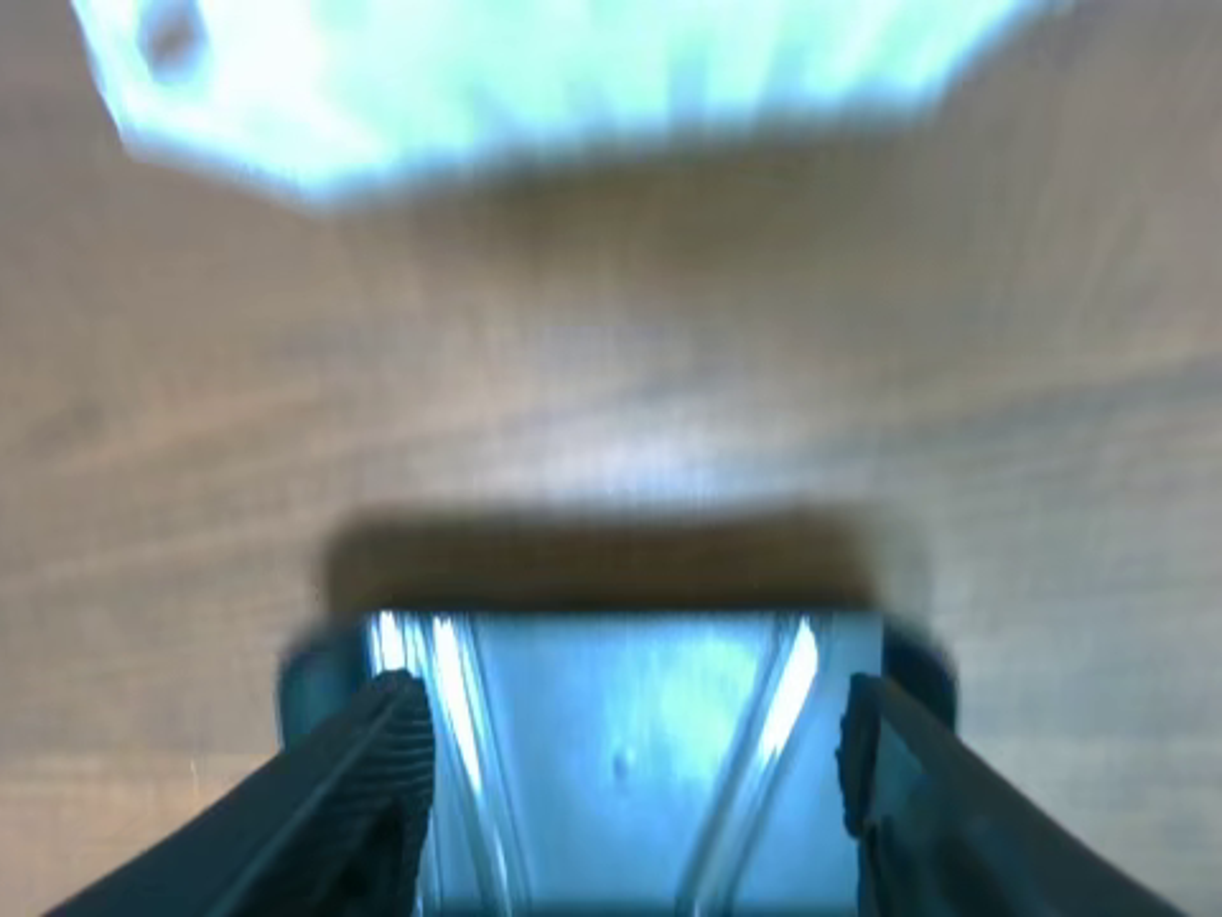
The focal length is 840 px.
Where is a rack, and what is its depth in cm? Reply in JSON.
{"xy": [538, 80], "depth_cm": 20.6}
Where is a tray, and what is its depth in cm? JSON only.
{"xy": [617, 612], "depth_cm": 25.8}
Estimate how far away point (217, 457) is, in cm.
26.1
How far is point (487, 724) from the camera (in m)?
0.264
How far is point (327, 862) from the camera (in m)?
0.072
